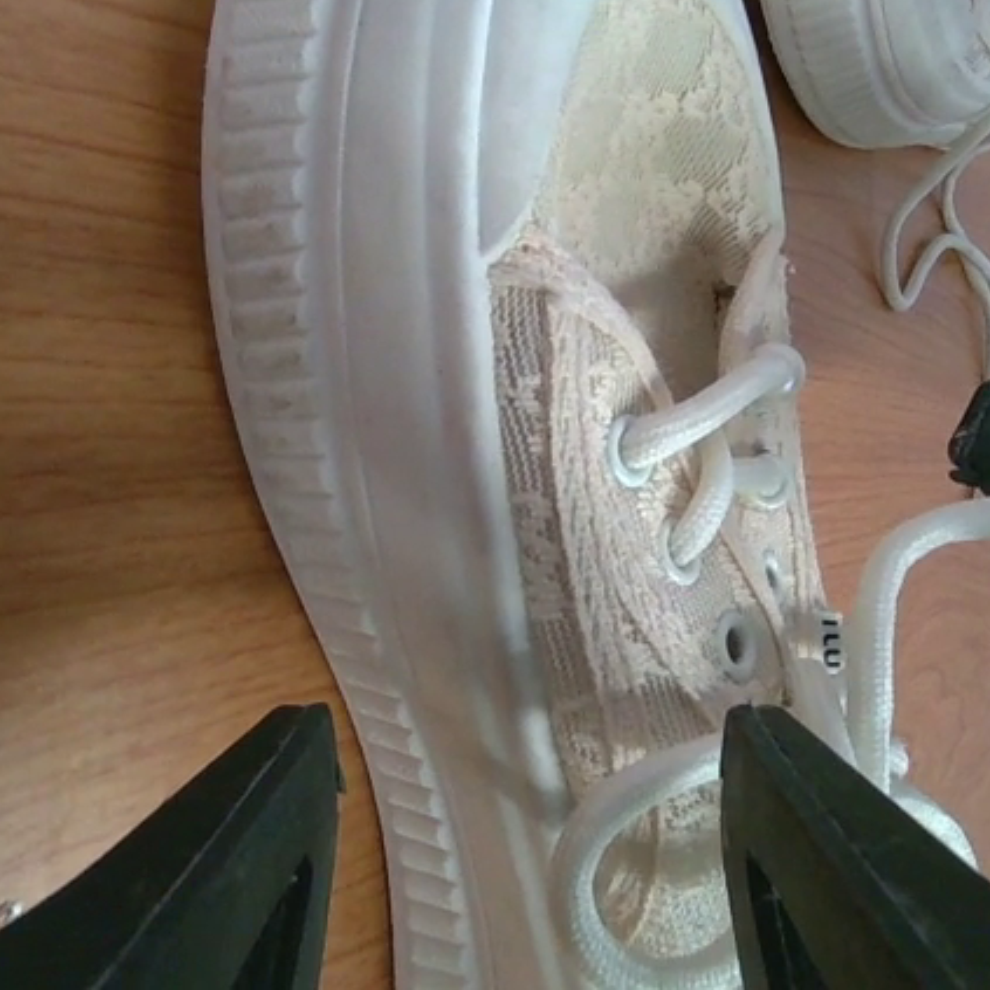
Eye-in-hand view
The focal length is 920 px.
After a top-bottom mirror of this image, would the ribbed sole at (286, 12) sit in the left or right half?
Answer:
Left.
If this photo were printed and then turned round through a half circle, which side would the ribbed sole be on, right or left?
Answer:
Right.
